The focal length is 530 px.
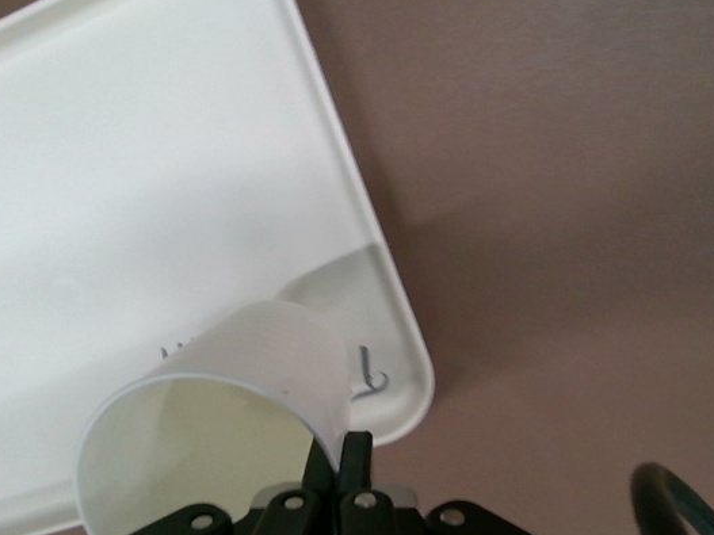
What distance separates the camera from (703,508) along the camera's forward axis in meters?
0.226

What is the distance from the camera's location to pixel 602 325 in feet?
0.731

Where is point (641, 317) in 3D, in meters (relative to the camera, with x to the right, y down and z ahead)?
(0.122, 0.022, 0.219)

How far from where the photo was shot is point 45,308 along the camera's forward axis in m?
0.254

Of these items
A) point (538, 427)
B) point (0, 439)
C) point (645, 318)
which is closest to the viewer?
point (645, 318)

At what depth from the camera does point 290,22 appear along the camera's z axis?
0.202m

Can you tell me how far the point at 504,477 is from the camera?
24.9 centimetres

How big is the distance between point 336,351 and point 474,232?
0.076 m

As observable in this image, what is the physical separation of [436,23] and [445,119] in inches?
1.42

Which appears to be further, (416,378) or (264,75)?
(416,378)

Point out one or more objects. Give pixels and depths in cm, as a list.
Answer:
- tray (145,145): 22.5 cm

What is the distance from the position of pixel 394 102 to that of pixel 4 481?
285 mm

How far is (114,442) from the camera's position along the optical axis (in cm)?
15.6

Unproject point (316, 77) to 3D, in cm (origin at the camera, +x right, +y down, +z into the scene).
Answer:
(-1.6, -7.4, 20.3)

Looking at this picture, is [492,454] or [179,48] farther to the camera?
[492,454]

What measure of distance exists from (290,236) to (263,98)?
5.8 centimetres

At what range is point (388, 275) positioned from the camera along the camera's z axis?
22.5 cm

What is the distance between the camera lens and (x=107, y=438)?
15.3 cm
